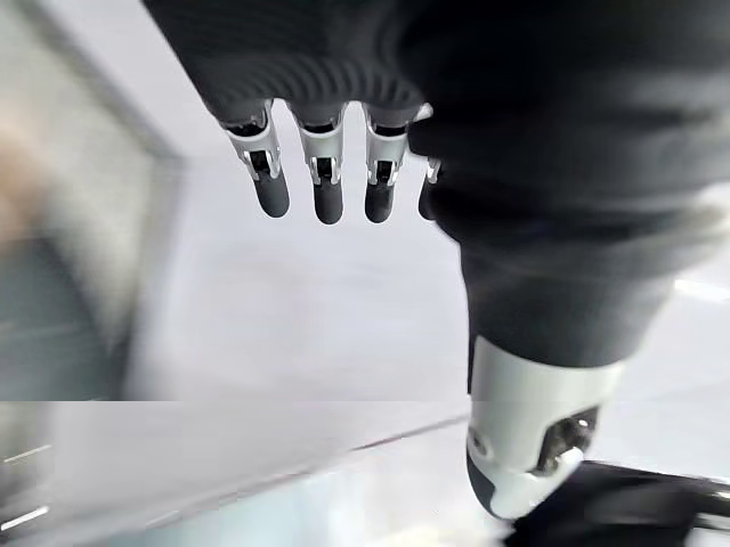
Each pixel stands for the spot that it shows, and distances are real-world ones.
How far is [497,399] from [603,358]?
0.029m

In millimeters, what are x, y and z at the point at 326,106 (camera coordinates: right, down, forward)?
(-11, -43, 82)

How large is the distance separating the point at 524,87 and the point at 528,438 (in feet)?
0.280

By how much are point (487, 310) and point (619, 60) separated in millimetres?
54

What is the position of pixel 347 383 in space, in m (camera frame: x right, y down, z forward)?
(-0.064, 0.208, 0.818)

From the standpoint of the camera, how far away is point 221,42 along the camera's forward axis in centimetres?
6.1

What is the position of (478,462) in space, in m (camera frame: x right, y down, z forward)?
(0.034, 0.056, 0.118)

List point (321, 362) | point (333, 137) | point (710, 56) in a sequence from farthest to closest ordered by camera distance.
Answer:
point (321, 362), point (333, 137), point (710, 56)

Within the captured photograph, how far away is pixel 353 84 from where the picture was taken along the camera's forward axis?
0.070m

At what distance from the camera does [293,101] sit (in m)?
0.076

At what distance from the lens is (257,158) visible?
0.491 feet

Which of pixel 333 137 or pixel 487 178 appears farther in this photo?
pixel 333 137

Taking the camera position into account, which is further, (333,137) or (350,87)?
(333,137)

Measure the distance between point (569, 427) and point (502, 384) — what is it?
0.020 metres

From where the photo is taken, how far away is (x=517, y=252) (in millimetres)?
68

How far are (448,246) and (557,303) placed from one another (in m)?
0.891

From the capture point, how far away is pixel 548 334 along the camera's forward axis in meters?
0.075

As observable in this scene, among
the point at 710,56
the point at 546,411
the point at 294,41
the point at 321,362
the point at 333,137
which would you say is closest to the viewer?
the point at 710,56

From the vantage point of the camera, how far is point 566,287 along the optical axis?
2.65 inches

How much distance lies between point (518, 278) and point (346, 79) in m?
0.052

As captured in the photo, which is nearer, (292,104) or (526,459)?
(292,104)

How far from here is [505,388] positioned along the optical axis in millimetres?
89

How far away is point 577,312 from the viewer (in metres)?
0.069
